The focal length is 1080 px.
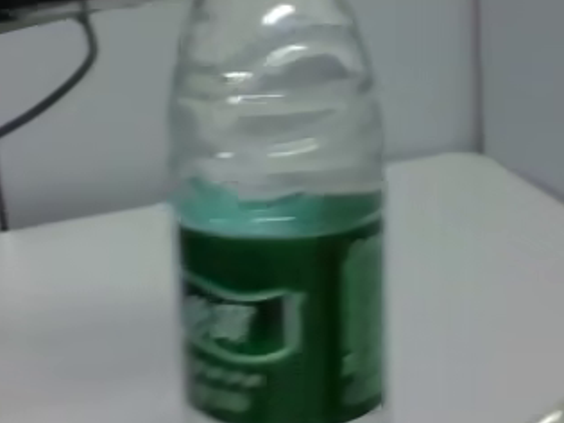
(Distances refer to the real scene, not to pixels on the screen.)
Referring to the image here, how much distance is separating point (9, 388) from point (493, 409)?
234 mm

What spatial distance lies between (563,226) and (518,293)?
98 mm

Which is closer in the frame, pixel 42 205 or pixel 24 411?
pixel 24 411

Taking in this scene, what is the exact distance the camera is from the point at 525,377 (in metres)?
0.527

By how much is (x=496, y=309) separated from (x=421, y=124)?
0.252 m

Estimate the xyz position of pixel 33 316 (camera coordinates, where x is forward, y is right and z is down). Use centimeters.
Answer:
(61.3, -14.0, 5.9)

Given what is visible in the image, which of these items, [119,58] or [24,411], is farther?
[119,58]

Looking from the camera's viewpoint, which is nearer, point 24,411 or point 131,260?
point 24,411

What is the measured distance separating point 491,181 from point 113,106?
0.270 metres

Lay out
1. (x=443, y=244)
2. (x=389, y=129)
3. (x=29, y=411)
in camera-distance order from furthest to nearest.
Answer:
(x=389, y=129) → (x=443, y=244) → (x=29, y=411)

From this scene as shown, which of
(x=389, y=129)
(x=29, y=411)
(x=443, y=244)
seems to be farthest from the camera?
(x=389, y=129)

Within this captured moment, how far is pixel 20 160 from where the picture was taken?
741 mm

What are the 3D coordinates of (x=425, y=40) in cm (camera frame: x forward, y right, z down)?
(79.0, 10.5, -12.5)

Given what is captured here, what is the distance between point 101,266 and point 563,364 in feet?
0.933

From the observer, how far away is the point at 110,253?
0.686 meters

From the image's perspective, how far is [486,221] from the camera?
70.3 centimetres

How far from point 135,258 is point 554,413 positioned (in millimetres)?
336

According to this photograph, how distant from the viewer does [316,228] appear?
0.973 ft

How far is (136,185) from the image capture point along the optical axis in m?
0.771

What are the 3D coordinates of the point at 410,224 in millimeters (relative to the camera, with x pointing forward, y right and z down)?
(703, 84, 9)

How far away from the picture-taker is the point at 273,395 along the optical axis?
12.22 inches

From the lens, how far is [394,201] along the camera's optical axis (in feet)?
2.428

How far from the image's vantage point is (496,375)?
0.530 m
